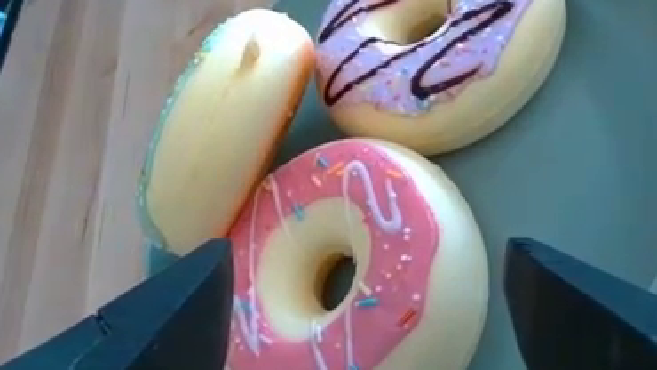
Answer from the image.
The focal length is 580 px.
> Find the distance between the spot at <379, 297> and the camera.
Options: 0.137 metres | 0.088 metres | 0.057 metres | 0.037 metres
0.137 metres
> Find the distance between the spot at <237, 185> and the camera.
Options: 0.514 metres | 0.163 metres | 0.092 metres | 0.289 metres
0.163 metres
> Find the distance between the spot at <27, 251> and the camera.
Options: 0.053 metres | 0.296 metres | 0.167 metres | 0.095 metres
0.296 metres
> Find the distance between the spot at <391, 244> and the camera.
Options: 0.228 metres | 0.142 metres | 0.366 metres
0.142 metres
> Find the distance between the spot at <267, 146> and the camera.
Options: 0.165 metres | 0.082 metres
0.165 metres
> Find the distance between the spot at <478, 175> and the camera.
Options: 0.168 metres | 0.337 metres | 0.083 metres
0.168 metres
